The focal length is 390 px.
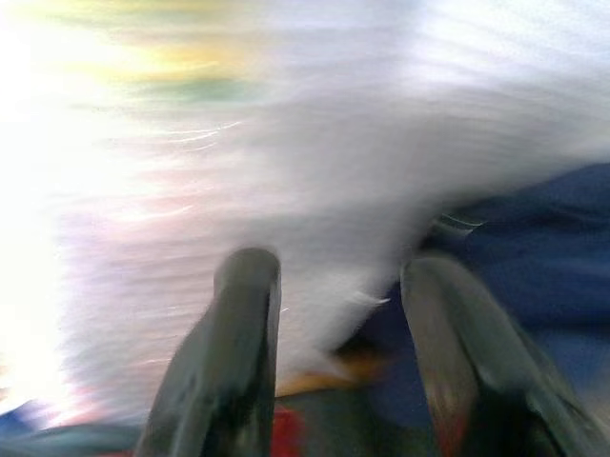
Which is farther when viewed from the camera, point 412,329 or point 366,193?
point 366,193

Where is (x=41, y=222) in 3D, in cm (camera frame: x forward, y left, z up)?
(10.6, 7.3, 0.2)

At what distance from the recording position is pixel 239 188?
0.120 meters

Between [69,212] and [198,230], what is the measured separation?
37mm

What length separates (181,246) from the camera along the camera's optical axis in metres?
0.129

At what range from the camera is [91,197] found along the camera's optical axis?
105mm

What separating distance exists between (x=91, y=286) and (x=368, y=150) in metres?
0.106

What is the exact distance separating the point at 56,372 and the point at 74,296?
5.3 cm

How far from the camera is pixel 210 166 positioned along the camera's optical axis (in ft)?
0.359

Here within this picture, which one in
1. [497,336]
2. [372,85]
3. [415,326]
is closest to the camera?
[497,336]

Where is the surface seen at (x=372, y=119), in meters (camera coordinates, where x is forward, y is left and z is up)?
(0.128, -0.021, 0.036)

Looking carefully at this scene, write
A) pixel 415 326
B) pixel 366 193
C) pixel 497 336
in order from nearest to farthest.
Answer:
pixel 497 336, pixel 415 326, pixel 366 193

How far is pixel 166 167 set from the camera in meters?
0.105

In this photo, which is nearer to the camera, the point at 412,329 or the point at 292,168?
the point at 412,329

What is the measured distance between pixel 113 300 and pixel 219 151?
0.071 m

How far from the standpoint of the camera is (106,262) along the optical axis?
0.404ft

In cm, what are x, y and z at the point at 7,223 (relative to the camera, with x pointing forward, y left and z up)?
(10.2, 8.0, 0.1)

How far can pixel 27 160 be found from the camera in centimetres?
9.2

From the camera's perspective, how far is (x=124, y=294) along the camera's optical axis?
13.6 cm

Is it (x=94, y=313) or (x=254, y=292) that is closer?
(x=254, y=292)

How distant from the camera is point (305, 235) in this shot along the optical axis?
156 mm

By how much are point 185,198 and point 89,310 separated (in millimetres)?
61

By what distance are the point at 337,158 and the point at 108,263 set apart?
0.083 meters
